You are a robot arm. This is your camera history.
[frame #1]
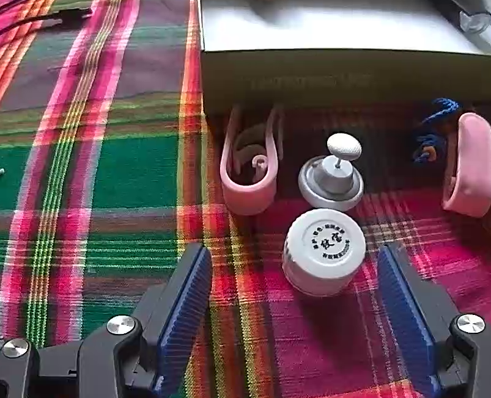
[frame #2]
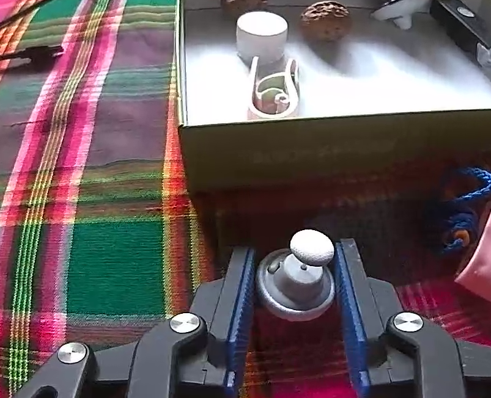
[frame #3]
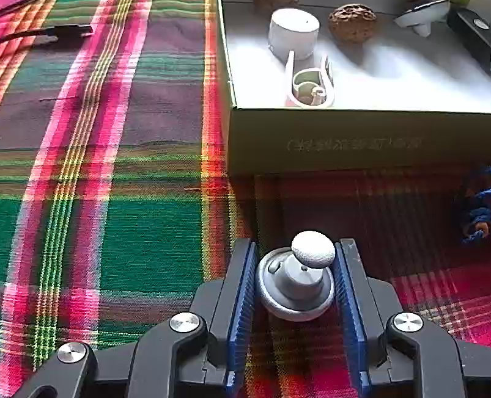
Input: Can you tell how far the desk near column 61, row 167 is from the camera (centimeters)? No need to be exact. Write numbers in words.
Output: Fifteen centimetres.
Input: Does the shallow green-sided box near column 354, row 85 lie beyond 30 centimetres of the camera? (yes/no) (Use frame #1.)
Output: No.
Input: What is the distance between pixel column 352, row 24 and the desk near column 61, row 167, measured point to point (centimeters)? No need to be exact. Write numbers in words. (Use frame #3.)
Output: Seventeen centimetres.
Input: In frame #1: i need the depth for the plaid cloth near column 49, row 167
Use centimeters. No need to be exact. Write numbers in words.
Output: Sixteen centimetres.
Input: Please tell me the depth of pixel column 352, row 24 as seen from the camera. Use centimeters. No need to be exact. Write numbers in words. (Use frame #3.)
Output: Nineteen centimetres.
